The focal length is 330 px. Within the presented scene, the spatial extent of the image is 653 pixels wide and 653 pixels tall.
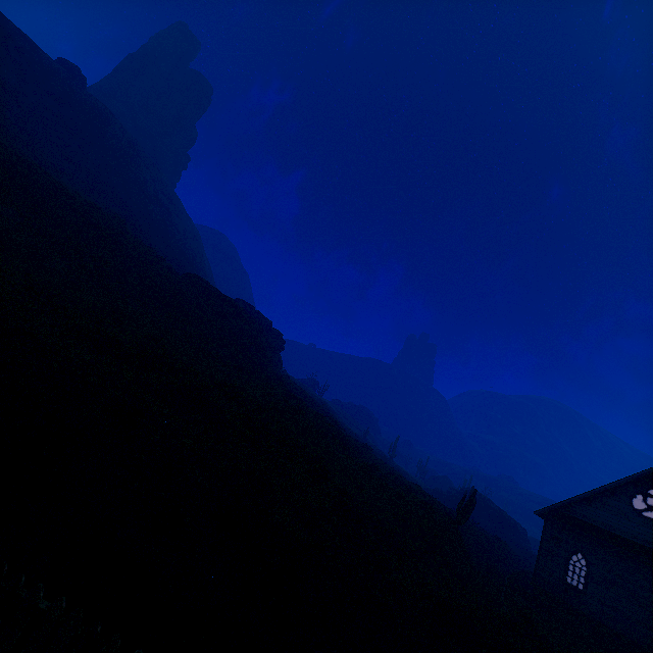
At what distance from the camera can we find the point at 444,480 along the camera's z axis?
224ft

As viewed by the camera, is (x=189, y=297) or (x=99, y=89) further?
(x=99, y=89)

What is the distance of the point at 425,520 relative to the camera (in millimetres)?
18531

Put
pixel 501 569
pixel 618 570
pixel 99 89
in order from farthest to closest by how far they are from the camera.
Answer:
pixel 99 89, pixel 501 569, pixel 618 570

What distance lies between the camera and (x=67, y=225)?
22219mm

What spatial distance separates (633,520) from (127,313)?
33.3 meters

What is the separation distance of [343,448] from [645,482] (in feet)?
61.1

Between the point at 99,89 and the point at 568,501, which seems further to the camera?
the point at 99,89

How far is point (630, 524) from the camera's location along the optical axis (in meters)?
19.3

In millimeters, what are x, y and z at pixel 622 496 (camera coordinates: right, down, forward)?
(18256, 10463, 20109)

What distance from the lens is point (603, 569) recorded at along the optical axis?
62.6 feet

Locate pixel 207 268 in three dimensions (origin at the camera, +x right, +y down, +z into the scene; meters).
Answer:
(-25.94, -12.58, 71.25)

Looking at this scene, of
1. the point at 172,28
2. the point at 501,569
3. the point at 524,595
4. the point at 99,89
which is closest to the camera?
the point at 524,595

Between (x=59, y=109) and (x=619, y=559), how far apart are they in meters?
63.9

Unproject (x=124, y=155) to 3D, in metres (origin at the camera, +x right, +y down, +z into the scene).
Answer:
(-28.39, -24.08, 46.00)

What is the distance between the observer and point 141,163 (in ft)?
160

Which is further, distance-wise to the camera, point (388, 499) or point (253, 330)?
point (253, 330)

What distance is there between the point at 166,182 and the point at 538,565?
220ft

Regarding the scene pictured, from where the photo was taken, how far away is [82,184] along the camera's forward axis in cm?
3516

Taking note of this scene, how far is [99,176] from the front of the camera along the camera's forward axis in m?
39.5

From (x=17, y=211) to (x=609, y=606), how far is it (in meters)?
40.6

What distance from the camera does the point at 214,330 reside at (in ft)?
91.9

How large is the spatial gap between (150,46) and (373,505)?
266 ft
